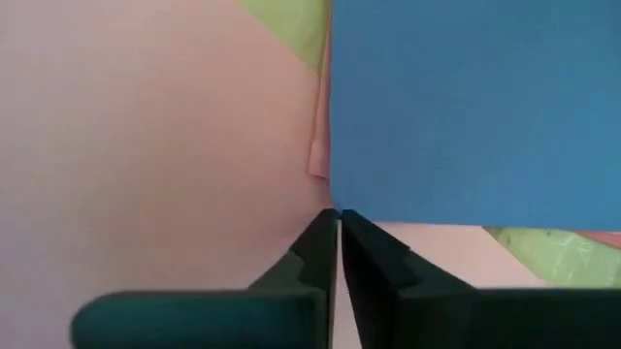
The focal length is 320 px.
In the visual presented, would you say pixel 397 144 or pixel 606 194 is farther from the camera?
pixel 606 194

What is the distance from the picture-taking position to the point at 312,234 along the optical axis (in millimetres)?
85

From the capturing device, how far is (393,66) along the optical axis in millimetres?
124

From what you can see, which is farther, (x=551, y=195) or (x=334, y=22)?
(x=551, y=195)

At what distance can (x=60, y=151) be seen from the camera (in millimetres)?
83

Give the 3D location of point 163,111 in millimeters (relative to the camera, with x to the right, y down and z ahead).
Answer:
(-44, -19, 94)

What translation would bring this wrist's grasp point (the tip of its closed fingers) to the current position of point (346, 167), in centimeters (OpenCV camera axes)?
(0.3, -2.1, 0.7)

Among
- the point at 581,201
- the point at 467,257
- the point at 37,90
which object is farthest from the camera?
the point at 581,201

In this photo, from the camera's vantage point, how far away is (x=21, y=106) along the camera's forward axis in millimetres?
80

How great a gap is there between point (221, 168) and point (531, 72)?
0.146 metres

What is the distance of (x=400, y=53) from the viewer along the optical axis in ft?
0.410

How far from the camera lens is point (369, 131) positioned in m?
0.120

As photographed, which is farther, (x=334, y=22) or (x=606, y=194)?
(x=606, y=194)

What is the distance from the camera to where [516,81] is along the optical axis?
0.473ft

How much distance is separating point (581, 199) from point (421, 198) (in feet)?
0.327

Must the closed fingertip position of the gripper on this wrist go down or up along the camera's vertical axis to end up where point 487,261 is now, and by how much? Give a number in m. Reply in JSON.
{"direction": "down", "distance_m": 0.021}

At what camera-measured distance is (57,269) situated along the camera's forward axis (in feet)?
0.270

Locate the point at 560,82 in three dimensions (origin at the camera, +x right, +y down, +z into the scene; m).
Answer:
(0.121, -0.045, 0.152)

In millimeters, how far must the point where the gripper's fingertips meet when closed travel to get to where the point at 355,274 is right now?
28

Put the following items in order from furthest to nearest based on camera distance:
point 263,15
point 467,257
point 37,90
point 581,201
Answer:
point 581,201 > point 467,257 > point 263,15 > point 37,90

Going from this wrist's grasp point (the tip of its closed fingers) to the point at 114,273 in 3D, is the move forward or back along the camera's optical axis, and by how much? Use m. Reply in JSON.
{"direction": "back", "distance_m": 0.022}

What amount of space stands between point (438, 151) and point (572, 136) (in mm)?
82

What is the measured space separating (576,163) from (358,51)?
0.421 ft

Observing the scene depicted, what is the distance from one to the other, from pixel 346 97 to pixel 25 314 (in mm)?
113

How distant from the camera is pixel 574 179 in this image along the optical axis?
158 millimetres

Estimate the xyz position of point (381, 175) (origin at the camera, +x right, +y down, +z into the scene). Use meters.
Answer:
(0.027, 0.000, 0.121)

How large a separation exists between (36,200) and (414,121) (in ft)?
0.408
